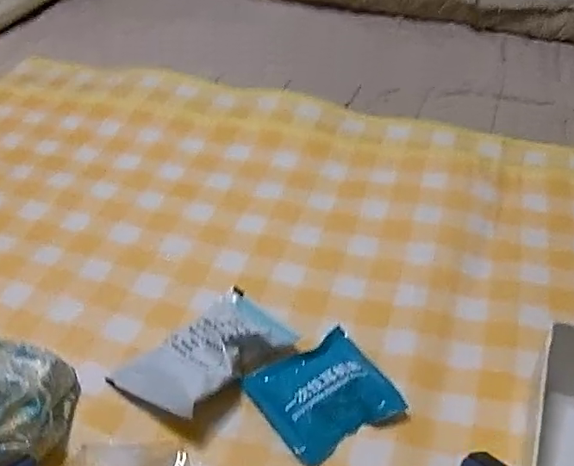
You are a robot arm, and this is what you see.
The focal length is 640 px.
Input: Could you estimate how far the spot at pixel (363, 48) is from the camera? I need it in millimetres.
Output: about 698 millimetres
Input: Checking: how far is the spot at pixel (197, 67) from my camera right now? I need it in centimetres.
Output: about 64.4 centimetres
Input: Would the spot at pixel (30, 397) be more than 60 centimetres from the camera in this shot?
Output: nope
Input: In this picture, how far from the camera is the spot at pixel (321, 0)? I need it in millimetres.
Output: about 790 millimetres
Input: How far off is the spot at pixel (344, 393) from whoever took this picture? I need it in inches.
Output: about 12.6 inches
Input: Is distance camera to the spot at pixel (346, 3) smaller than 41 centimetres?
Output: nope
